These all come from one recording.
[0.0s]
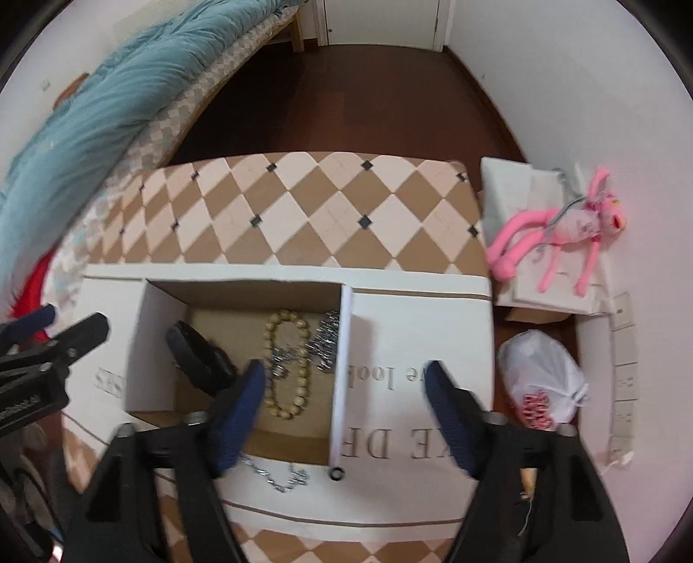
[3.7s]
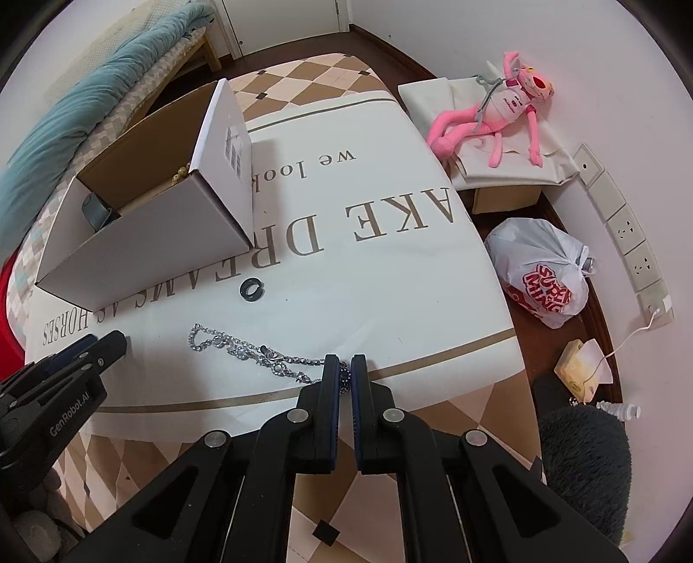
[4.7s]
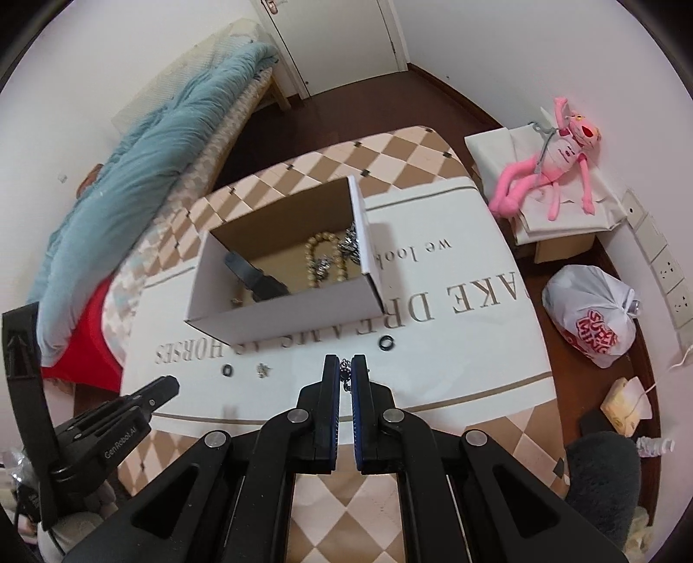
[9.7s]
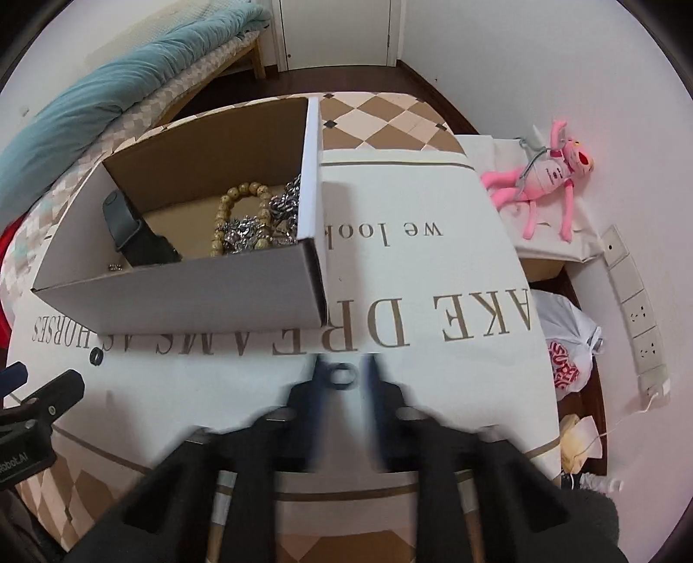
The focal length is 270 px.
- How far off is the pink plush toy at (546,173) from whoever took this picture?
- ~46.9 cm
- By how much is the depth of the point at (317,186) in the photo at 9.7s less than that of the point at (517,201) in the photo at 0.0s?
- 47.0 cm
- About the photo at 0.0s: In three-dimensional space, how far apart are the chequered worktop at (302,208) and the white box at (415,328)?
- ~17.4 cm
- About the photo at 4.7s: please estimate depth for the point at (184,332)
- ~31.5 cm
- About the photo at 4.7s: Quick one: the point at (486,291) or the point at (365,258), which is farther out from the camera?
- the point at (486,291)
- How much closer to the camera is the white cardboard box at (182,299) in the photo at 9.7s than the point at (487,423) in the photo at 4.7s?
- 7.2 cm
